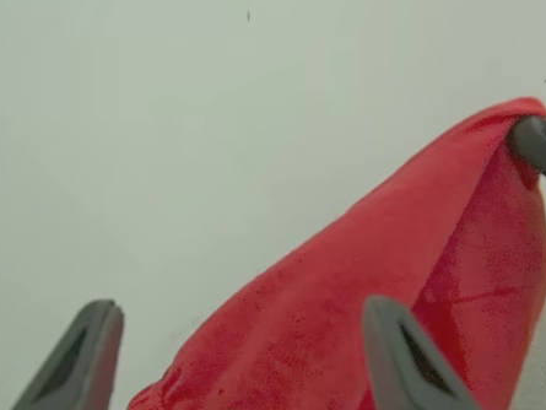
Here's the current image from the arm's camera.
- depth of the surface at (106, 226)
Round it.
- 26 in
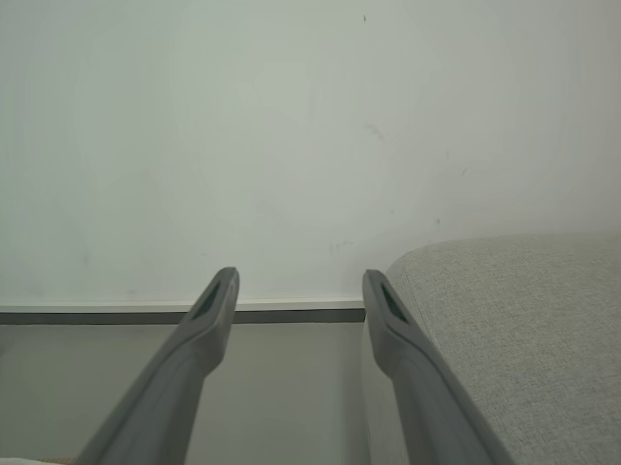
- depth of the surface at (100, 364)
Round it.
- 26 in
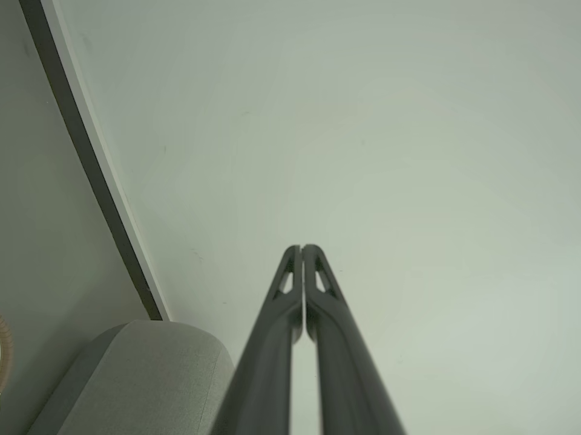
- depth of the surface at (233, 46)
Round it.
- 21 in
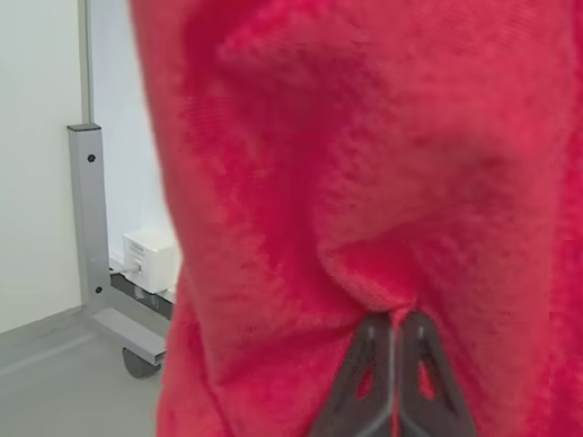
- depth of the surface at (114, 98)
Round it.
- 42 in
